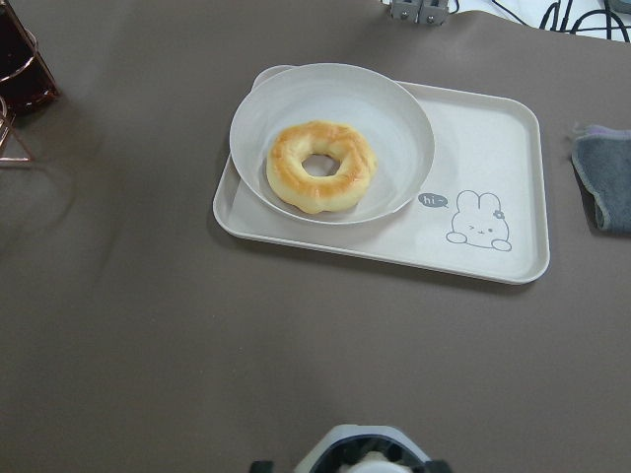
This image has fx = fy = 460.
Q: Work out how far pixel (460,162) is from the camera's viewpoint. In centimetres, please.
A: 46.7 centimetres
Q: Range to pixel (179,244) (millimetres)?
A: 413 millimetres
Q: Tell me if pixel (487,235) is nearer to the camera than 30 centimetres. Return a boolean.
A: False
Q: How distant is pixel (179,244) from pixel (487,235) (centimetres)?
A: 28.2 centimetres
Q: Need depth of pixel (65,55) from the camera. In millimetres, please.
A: 526 millimetres
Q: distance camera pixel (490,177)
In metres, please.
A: 0.459 metres
